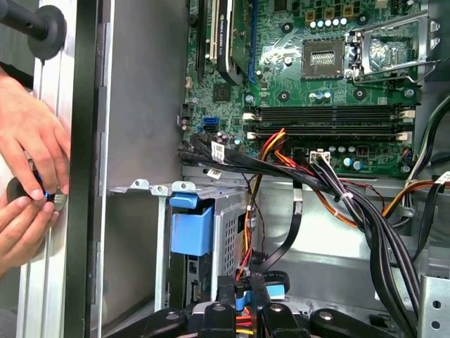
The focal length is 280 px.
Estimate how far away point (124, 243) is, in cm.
25.0
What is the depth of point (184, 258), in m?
0.189
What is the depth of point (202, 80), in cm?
32.8
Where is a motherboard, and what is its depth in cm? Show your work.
Position in the image: (311, 68)
Edges: (185, 85), (418, 89)
Span in the image = sqrt((418 - 185)^2 + (89 - 85)^2) = 233 px
Actual span ≈ 24.1 cm
Depth = focal length * actual span / span in the image = 280 * 24.1 / 233 = 29.0 cm
